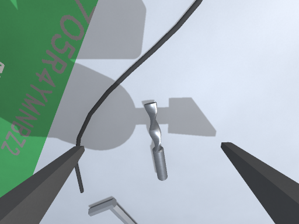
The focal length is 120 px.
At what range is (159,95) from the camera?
0.317ft

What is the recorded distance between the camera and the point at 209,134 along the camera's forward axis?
0.108 m

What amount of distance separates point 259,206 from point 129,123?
0.174 metres

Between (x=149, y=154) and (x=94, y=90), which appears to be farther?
(x=149, y=154)

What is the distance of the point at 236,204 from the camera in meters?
0.139

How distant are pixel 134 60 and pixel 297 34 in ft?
0.354

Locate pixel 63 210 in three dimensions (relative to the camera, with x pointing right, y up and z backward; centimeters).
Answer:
(-10.0, -11.5, -14.6)

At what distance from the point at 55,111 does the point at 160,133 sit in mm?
88

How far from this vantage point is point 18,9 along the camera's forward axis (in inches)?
3.09

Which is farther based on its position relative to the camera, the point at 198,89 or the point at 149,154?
the point at 149,154

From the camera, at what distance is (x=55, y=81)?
0.309 ft

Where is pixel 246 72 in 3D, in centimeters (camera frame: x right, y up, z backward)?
(7.0, 2.9, -9.0)

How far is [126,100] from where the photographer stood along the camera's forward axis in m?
0.098

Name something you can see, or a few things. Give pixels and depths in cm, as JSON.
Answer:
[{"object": "hex key", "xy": [114, 208], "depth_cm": 13.3}]

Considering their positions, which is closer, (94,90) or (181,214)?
(94,90)

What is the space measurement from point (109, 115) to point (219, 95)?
8.8 centimetres

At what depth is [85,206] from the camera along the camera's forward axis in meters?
0.144

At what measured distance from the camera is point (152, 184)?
0.130 m
